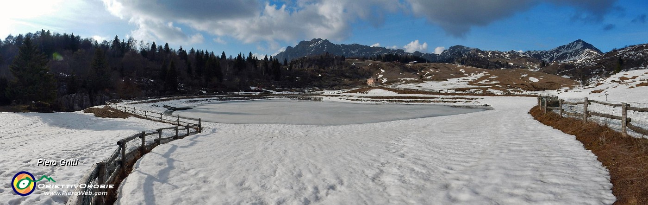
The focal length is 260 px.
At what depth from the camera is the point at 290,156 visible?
37.5ft

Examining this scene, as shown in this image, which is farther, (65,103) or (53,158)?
(65,103)

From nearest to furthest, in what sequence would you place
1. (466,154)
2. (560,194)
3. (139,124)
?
(560,194) → (466,154) → (139,124)

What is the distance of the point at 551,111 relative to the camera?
17.8 m

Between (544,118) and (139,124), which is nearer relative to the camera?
(544,118)

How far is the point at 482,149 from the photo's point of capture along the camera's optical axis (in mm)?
10945

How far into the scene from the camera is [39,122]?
25.0 m

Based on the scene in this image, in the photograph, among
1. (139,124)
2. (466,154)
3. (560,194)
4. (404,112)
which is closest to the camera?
(560,194)

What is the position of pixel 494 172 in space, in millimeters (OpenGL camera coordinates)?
(4898, -2019, -7457)

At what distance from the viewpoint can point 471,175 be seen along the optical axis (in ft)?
24.7

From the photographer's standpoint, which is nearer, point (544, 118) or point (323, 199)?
point (323, 199)

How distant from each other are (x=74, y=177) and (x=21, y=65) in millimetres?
55989

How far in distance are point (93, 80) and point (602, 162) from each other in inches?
3641

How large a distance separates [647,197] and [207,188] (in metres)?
9.82

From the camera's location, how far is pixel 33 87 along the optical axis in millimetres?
42469

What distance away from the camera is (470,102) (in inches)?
1836

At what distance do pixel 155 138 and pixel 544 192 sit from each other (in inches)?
725

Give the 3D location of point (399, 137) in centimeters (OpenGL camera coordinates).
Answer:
(452, -210, -1556)

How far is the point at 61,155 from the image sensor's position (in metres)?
12.6

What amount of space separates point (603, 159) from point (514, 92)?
70.1 metres

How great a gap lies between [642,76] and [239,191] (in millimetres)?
87398

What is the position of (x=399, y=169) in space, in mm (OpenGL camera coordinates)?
(2568, -2300, -8844)

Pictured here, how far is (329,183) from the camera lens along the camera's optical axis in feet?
25.7
